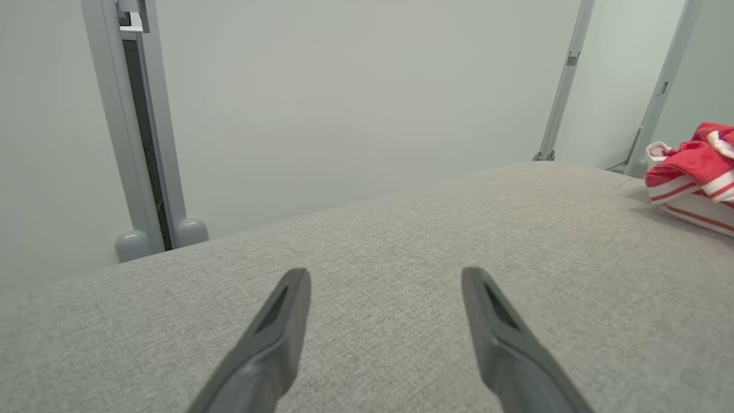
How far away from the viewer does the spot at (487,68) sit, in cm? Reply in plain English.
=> I'd say 86.2 cm.
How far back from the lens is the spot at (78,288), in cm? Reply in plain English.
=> Roughly 19.9 cm.
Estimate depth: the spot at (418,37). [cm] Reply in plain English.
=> I'd say 71.4 cm.
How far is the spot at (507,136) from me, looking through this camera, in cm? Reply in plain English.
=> Close to 101.8 cm.
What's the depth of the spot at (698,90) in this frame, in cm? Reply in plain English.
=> Estimated at 82.9 cm.
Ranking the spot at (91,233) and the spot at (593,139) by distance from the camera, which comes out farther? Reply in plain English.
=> The spot at (593,139) sits farther back.
